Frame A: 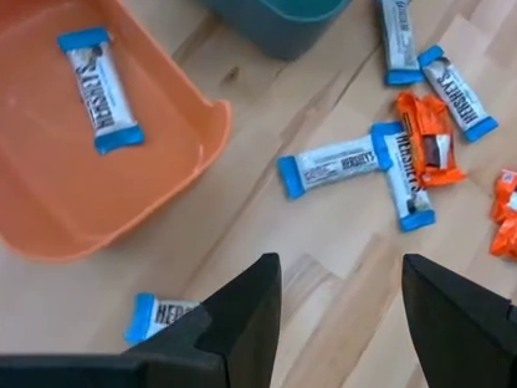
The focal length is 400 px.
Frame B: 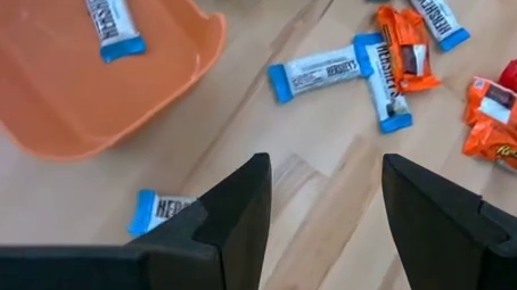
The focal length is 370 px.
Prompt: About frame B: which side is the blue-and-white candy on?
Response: left

